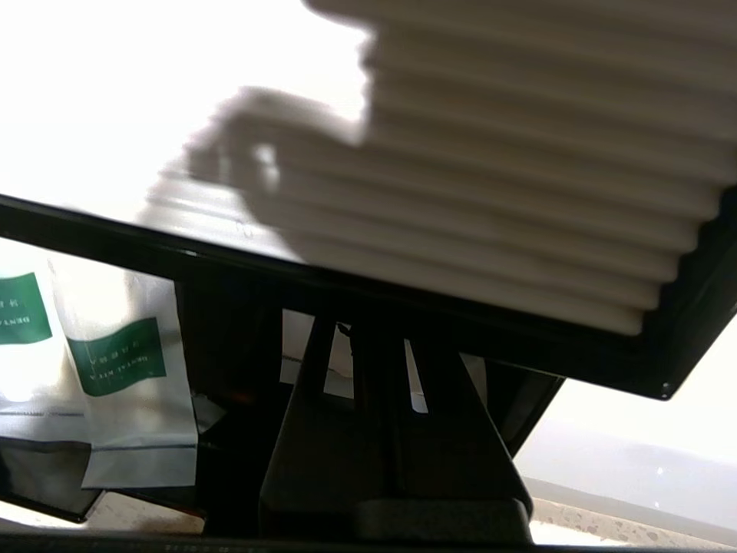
For the point at <56, 370> and the point at <597, 483>, which is farther from the camera? the point at <597, 483>
For the point at <71, 88> and the point at <38, 348>, which is farther from the camera? the point at <38, 348>
How much is the distance from the point at <56, 370> to the point at <57, 183>? No need to be exact. 0.12 m
I'd like the distance from the camera to the point at <734, 106>. No need to be exact. 0.07 m
Depth of the point at <71, 180> from the viewer? No need to be exact. 0.08 m
What depth does the camera see the point at <57, 183> at? No need to be exact. 0.08 m
Taking depth into account, what's the distance between the point at <597, 483> and the point at <71, 180>? No need to be exact. 0.26 m
distance from the point at <734, 106> to the point at <71, 88>? No need to be exact. 0.09 m
